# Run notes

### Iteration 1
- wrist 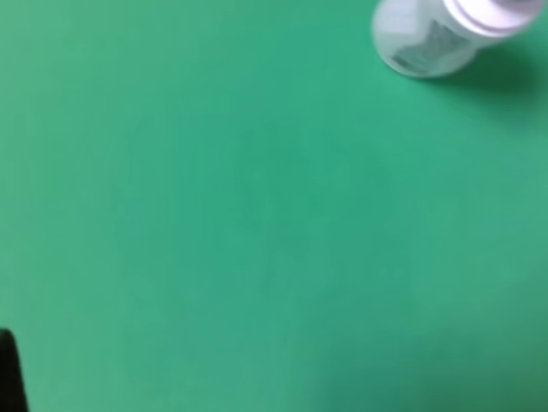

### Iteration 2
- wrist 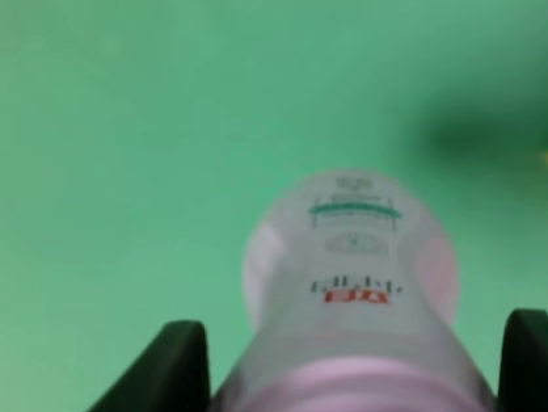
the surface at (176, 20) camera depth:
12.3 inches.
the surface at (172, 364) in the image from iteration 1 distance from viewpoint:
15.4 inches.
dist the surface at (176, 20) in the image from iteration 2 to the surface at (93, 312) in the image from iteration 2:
4.9 inches.
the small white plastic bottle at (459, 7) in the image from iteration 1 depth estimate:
11.1 inches.
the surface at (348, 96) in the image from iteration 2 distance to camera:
12.7 inches.
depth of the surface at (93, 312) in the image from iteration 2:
13.4 inches.
